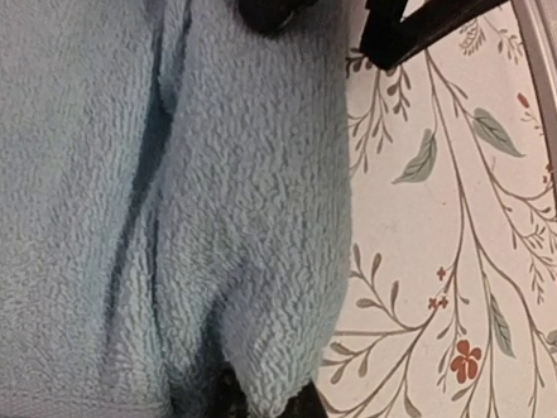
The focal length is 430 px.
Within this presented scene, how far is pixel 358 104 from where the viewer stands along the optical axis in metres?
0.14

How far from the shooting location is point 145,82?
10.7 cm

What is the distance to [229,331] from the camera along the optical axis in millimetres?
87

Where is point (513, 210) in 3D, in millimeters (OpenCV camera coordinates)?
(98, 2, 163)

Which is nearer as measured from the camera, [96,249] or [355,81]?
[96,249]

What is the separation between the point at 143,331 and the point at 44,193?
0.133 feet

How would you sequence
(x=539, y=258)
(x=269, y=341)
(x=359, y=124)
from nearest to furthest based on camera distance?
(x=269, y=341)
(x=359, y=124)
(x=539, y=258)

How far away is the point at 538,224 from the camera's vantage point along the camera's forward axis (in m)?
0.17

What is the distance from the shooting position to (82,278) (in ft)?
0.31

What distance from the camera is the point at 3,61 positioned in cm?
9.1

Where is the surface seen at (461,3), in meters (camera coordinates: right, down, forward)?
(0.054, -0.059, 0.108)

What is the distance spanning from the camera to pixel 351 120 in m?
0.14

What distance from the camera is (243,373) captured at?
8.2 centimetres

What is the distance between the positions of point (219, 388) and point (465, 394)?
105mm

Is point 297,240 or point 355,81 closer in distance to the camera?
point 297,240

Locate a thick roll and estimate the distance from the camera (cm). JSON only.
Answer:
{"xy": [268, 188], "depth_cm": 9.1}

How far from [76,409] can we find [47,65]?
8.8 cm

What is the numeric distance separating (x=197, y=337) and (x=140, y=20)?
85 millimetres
